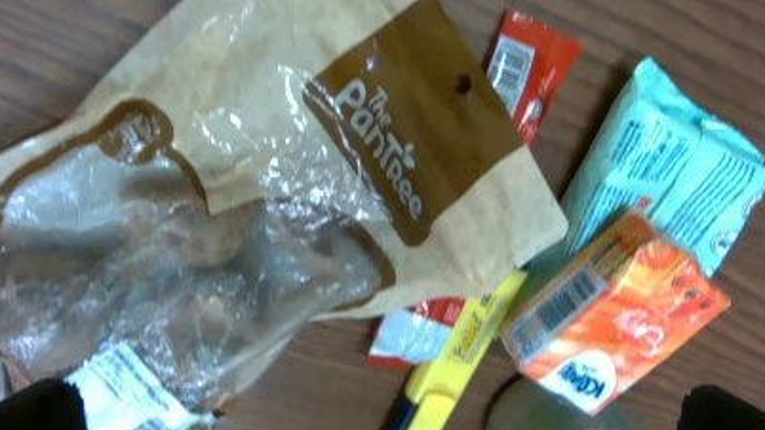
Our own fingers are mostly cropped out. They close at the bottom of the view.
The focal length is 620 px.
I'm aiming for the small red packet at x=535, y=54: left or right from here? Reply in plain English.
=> To line up with the small red packet at x=535, y=54, the gripper must shift right.
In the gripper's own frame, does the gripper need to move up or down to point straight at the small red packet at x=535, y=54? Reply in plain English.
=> In the gripper's own frame, pointing straight at the small red packet at x=535, y=54 requires the gripper to move up.
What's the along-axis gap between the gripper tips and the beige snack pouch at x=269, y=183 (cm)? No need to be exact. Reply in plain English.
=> In the pointing direction, the distance still to close between the jaws and the beige snack pouch at x=269, y=183 is 12 centimeters.
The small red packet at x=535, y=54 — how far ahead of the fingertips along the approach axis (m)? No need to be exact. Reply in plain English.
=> Only counting the approach direction, the small red packet at x=535, y=54 is forward of the fingertip plane by 0.16 meters.
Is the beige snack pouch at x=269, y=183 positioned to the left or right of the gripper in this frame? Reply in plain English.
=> To grasp the beige snack pouch at x=269, y=183, the jaws have to slide left.
